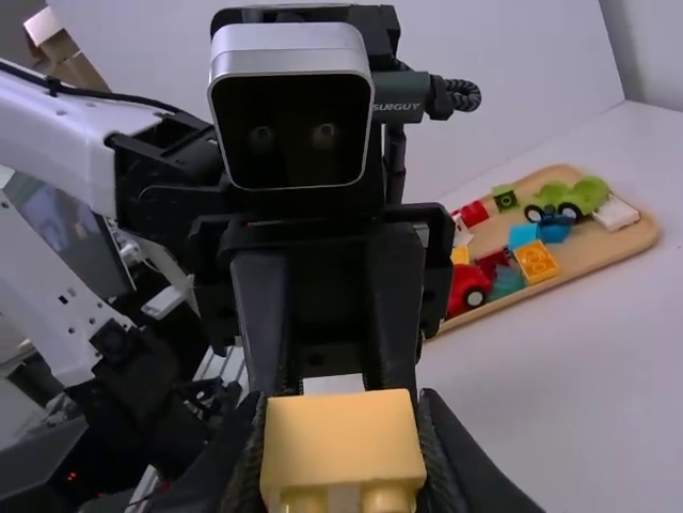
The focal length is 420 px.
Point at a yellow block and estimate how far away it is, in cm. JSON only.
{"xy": [342, 442], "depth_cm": 8.1}
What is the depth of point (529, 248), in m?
0.472
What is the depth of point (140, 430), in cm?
38.2
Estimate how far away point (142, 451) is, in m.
0.396
